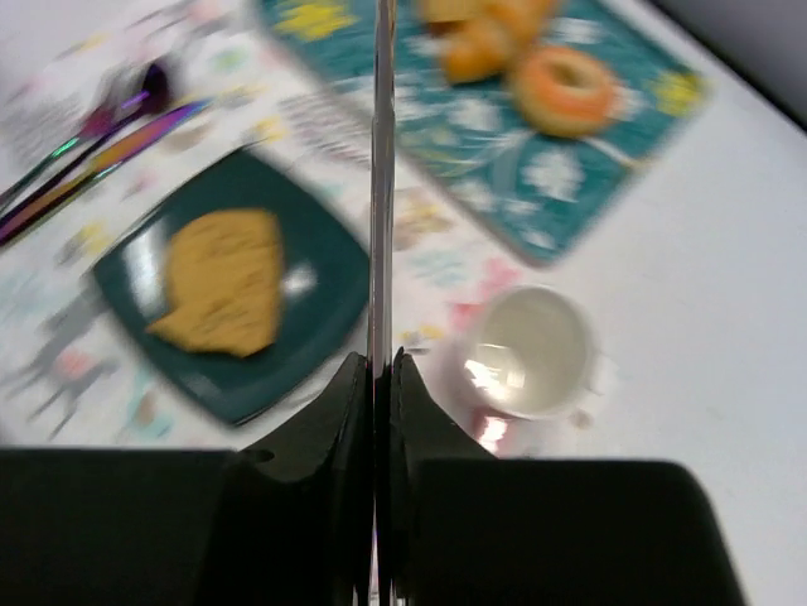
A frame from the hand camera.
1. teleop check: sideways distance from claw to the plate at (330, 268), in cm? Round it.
Something like 5 cm to the left.
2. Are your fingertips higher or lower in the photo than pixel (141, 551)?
In the photo, the fingertips appear higher than pixel (141, 551).
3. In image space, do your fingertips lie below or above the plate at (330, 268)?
The fingertips appear below the plate at (330, 268) in the shot.
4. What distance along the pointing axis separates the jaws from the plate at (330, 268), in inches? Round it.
The plate at (330, 268): 8 in.
